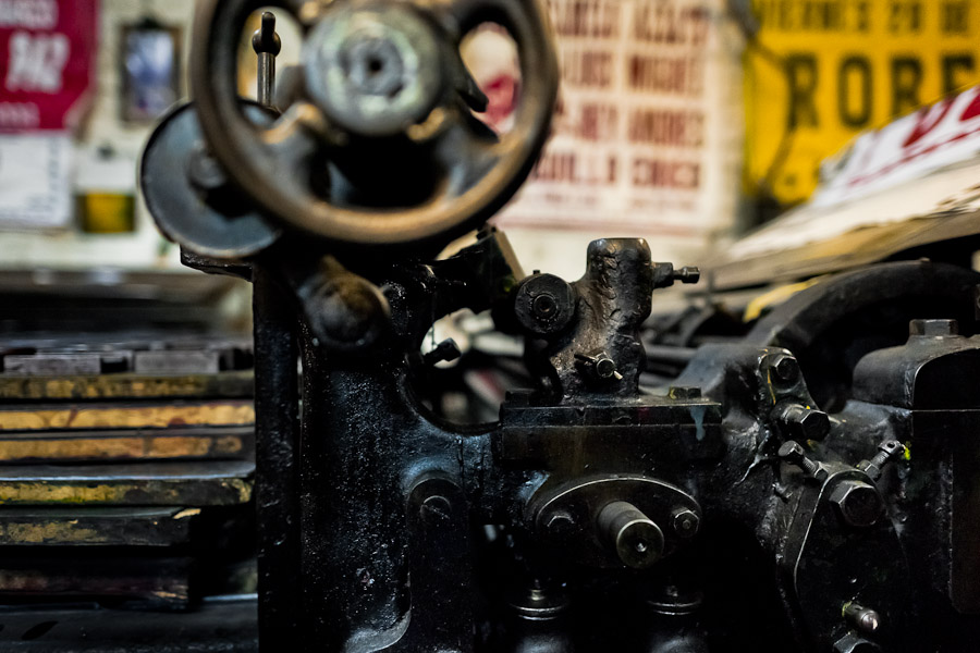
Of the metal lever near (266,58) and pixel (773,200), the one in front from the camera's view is the metal lever near (266,58).
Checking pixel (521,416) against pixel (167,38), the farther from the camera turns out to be pixel (167,38).
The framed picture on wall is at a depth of 195 centimeters.
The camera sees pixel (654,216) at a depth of 203 centimeters.
